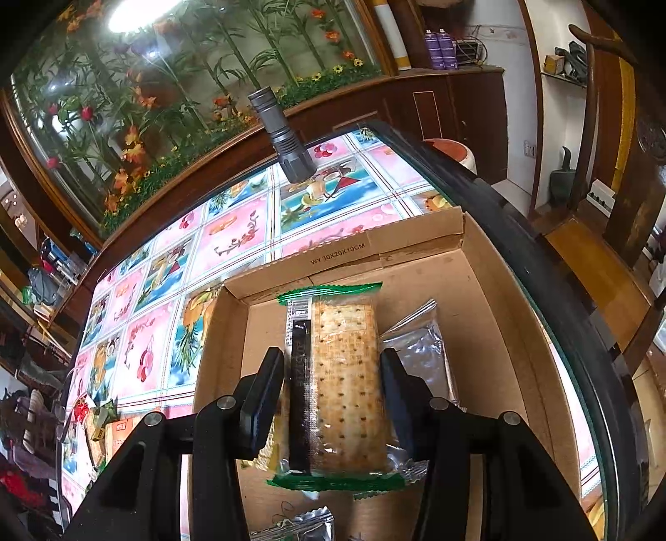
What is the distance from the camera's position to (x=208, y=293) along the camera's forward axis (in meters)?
0.273

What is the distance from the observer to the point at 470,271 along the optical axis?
0.554 feet

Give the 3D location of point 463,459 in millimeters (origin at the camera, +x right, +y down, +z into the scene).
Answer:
(36, 45, 49)

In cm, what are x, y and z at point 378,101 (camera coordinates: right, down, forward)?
(23.1, -86.1, 93.8)

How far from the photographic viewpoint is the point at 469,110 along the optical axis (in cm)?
87.9

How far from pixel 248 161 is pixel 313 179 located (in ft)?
2.837

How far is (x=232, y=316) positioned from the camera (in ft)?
0.676

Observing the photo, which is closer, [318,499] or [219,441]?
[219,441]

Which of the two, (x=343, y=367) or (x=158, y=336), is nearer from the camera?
(x=343, y=367)

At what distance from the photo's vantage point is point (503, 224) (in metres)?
0.182

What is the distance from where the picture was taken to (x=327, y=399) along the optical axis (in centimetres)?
10.4

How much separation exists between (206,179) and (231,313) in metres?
1.077

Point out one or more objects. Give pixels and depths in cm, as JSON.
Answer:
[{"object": "grey flashlight", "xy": [283, 133], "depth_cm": 30.1}, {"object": "open cardboard box", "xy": [500, 316], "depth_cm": 13.5}]

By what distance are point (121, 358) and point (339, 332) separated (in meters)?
0.357

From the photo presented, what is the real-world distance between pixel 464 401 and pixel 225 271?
271 millimetres

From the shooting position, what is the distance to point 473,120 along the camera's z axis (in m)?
0.920

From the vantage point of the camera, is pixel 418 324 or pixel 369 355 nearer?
pixel 369 355

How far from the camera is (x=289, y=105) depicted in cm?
91.9
